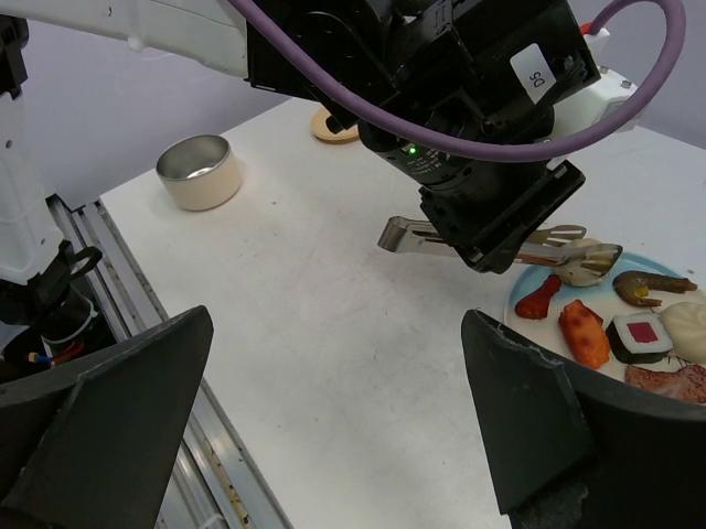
If the wrist turned the camera toward the sushi roll @ column 638, row 336, would it be turning left or right?
right

If this photo were flipped top to bottom, which half would the part of the plate @ column 599, row 298 appear in, right or left?
right

